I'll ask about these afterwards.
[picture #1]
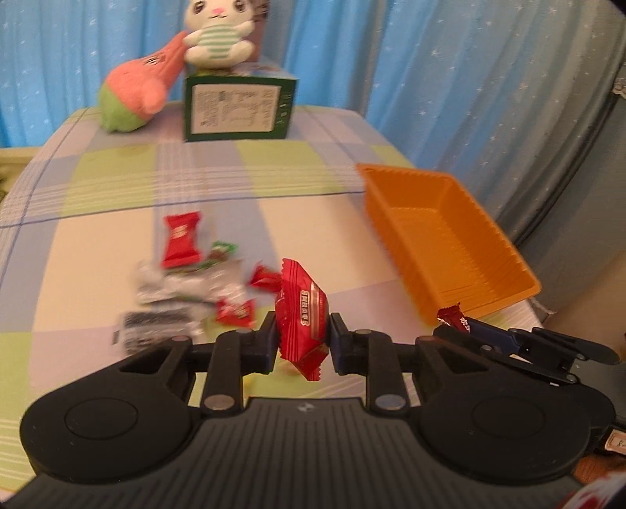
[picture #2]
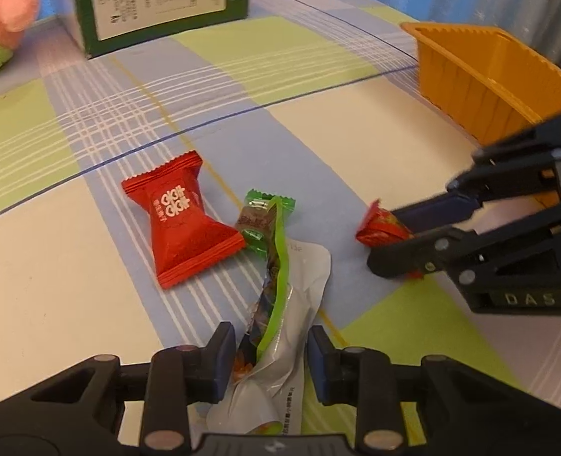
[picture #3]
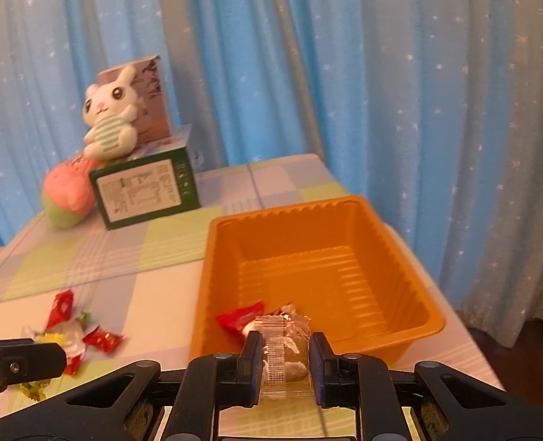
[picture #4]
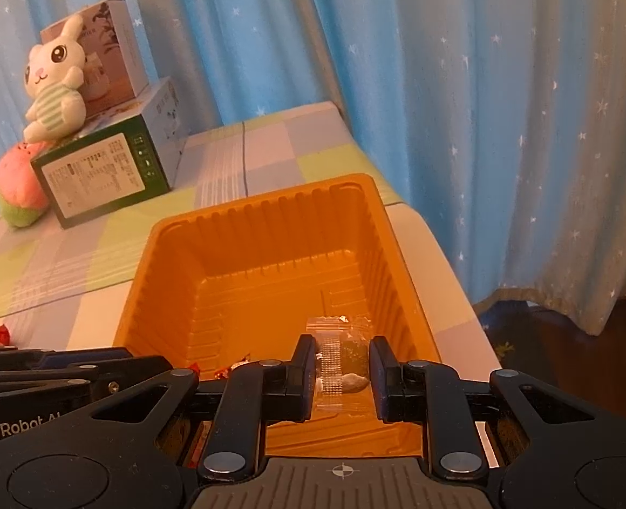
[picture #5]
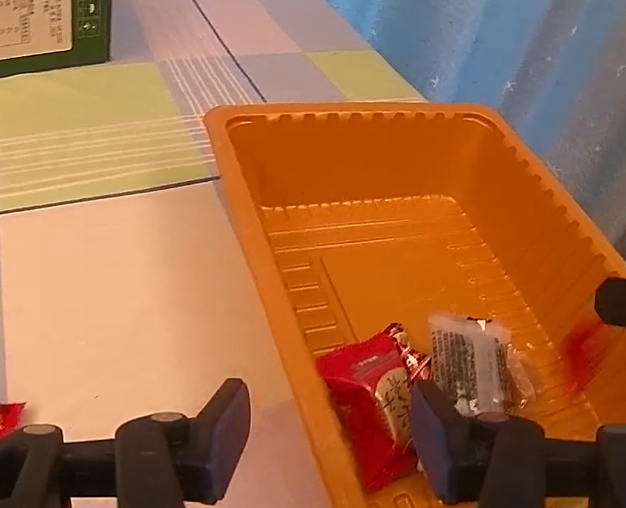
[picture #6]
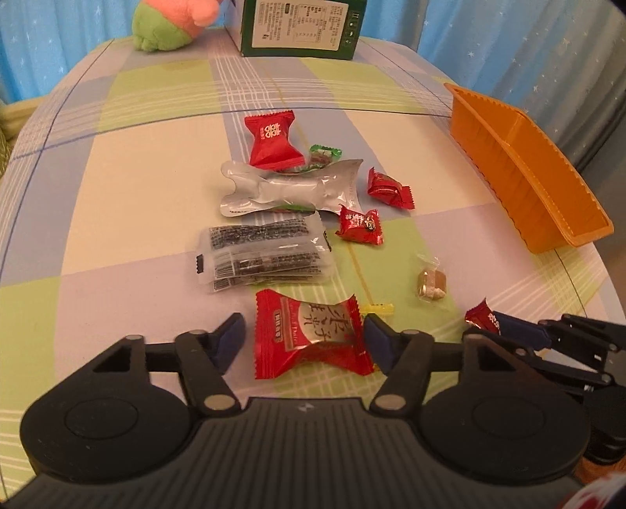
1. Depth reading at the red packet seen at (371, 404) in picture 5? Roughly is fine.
26 cm.
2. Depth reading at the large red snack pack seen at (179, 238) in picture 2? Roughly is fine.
18 cm.
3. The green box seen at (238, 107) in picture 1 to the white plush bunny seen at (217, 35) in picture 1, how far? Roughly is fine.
15 cm.
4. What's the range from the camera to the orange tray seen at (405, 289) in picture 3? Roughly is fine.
32 cm.
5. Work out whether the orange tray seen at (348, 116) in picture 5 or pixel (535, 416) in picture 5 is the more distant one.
The orange tray seen at (348, 116) in picture 5.
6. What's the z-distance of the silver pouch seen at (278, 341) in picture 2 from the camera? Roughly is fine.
14 cm.
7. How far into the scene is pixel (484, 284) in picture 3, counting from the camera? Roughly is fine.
108 cm.
